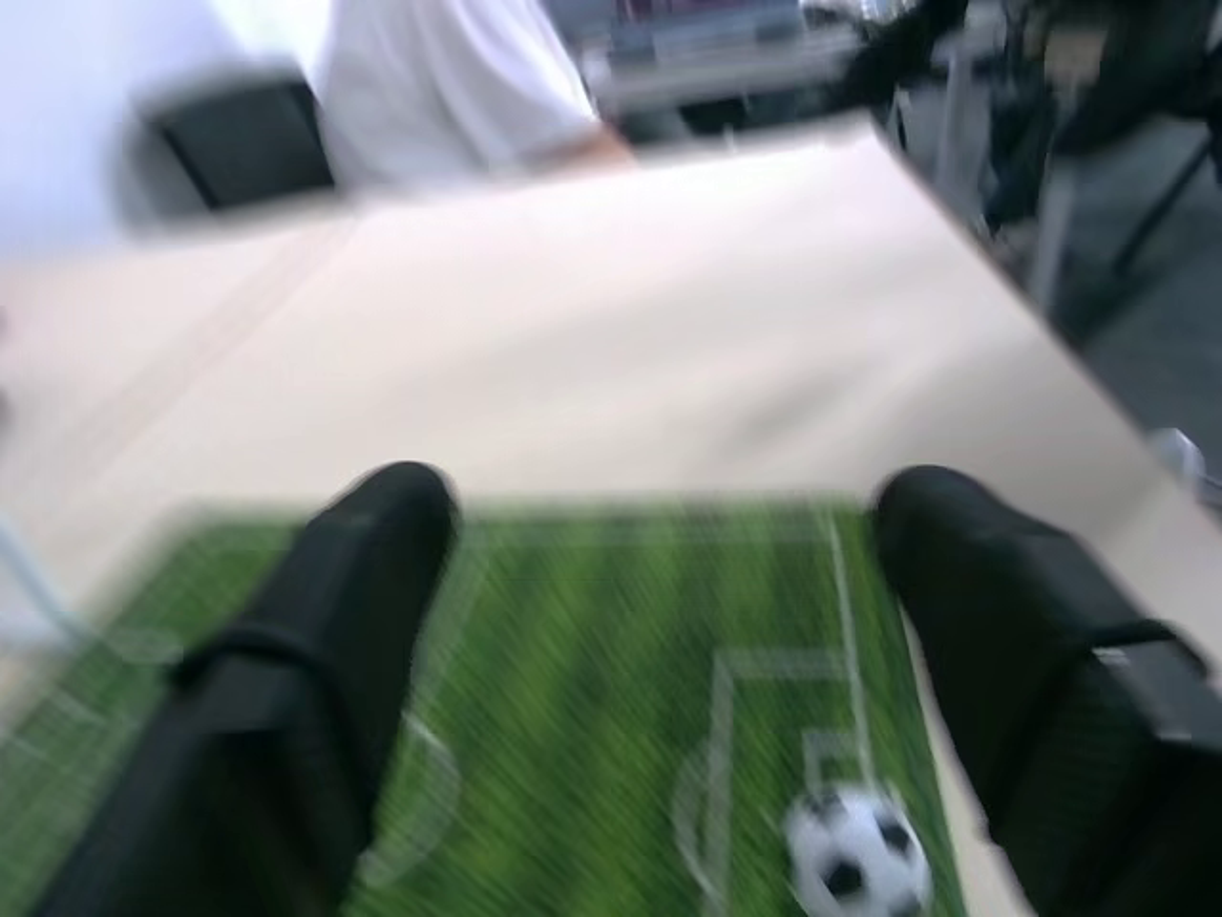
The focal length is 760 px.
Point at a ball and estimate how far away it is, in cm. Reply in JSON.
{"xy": [854, 854], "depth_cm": 12.9}
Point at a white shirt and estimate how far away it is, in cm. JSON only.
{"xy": [449, 85], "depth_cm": 90.6}
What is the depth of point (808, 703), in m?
0.166
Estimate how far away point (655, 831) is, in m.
0.148
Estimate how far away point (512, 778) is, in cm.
16.4
